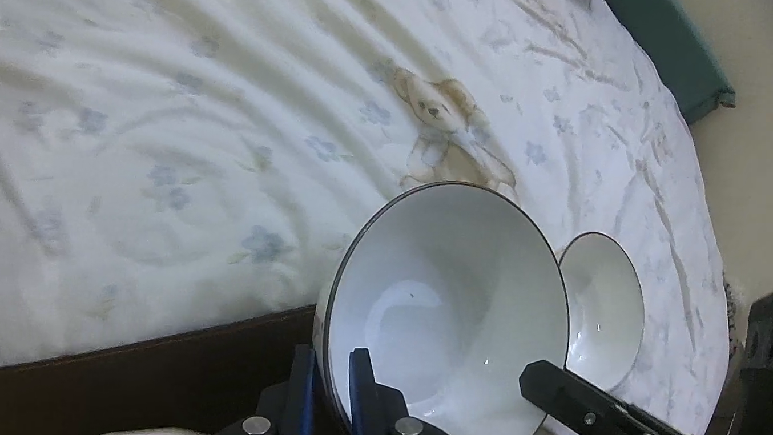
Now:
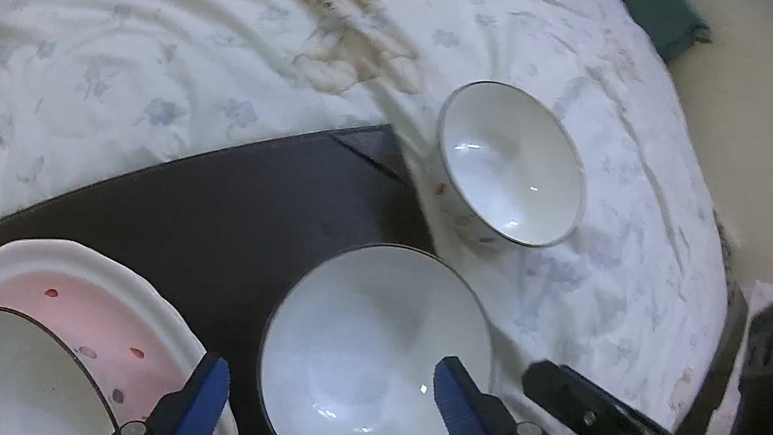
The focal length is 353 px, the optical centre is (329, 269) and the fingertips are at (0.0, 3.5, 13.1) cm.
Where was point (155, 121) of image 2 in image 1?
[259, 258]
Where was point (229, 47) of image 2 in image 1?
[333, 160]
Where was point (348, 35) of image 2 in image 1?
[451, 151]
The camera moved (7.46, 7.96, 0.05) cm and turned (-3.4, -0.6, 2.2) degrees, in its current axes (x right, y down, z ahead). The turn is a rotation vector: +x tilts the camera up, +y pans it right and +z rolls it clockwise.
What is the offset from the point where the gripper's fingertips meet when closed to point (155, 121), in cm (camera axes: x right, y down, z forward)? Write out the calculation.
Match in image 1: (259, 258)
Lens distortion: too large to triangulate
Estimated depth ≈ 19.3 cm
Right of the camera ≈ -11.3 cm
Down from the camera ≈ -9.6 cm
From the fingertips = (right, down, depth) - fingertips = (-11.3, -9.6, 19.3) - (0.0, 3.5, 13.1) = (-11.3, -13.1, 6.2) cm
Between the fingers? no
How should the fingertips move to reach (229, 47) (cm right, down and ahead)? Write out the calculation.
Match in image 1: (333, 160)
Lens distortion: too large to triangulate
Estimated depth ≈ 21.3 cm
Right of the camera ≈ -7.3 cm
Down from the camera ≈ -16.3 cm
From the fingertips = (right, down, depth) - fingertips = (-7.3, -16.3, 21.3) - (0.0, 3.5, 13.1) = (-7.3, -19.8, 8.2) cm
Between the fingers? no
